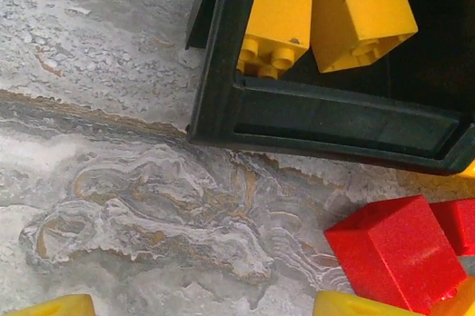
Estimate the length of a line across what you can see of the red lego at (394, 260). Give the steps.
Actual size ≈ 4.4 cm
Endpoints: (350, 284), (444, 234)
Apparent size = √((444 − 350)² + (284 − 234)²) = 106 px
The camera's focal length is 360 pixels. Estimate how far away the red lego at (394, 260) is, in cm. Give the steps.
Distance = focal length × actual size ÷ apparent size = 360 × 4.4 ÷ 106 = 14.9 cm
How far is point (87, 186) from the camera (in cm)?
14.8
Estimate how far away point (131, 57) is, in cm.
16.1
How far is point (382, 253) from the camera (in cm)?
13.7
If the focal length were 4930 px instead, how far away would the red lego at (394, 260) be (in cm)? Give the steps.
Distance = focal length × actual size ÷ apparent size = 4930 × 4.4 ÷ 106 = 204.6 cm
